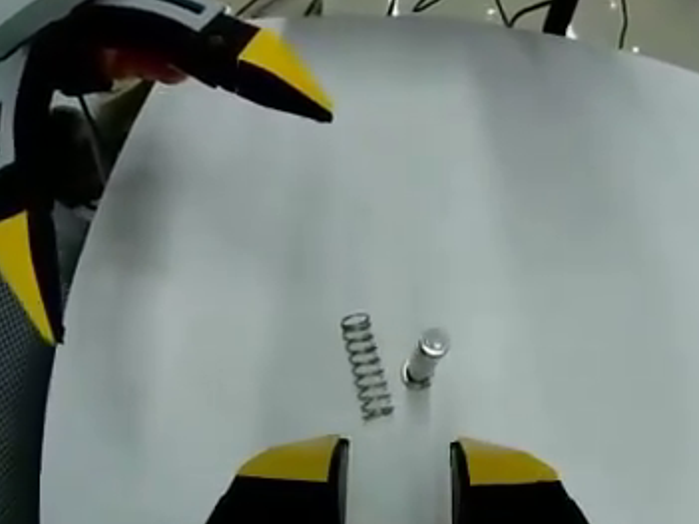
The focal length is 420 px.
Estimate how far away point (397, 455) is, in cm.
18.7
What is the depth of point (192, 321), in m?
0.212
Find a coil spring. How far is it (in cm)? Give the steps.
Position in the image: (355, 329)
Endpoints: (352, 313), (379, 418)
Apparent size = √((379 - 352)² + (418 - 313)²) = 108 px
Real size ≈ 5.6 cm
Depth = focal length · real size / apparent size = 420 · 5.6 / 108 = 21.8 cm
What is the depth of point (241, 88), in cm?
16.3
